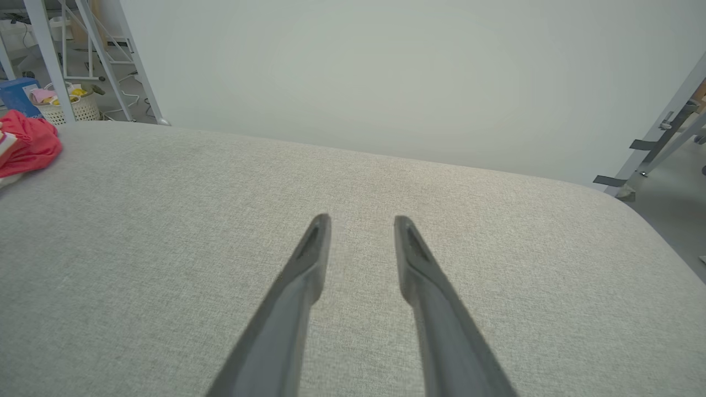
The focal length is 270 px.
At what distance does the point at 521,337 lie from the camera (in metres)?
0.216

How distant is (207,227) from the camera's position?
284 mm

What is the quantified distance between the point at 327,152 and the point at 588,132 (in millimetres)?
530

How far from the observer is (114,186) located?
0.333m

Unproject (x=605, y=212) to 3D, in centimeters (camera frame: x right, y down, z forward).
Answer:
(36.0, 2.1, 37.0)

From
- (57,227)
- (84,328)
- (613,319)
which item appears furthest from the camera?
(57,227)

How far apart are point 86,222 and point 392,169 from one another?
0.383 meters

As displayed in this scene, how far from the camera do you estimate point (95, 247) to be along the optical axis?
0.259m

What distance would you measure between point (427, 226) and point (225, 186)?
0.832ft

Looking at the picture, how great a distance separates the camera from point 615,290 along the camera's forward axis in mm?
259

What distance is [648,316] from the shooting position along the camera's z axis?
238mm

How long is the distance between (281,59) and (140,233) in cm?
47.0

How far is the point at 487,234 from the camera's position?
306 mm

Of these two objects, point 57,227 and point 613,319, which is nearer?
point 613,319

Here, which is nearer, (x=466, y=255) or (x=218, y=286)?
(x=218, y=286)

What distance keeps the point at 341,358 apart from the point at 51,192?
0.406m

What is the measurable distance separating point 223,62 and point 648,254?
0.826 meters

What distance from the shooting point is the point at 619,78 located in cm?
46.4

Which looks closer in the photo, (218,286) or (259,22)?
(218,286)

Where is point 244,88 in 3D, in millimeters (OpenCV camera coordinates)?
(-262, -266, 660)

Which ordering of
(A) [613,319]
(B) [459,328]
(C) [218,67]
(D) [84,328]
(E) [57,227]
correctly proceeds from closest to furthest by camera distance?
(B) [459,328], (D) [84,328], (A) [613,319], (E) [57,227], (C) [218,67]

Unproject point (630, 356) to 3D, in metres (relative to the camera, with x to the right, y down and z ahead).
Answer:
(0.231, 0.132, 0.208)

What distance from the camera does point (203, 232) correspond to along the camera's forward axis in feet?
0.920
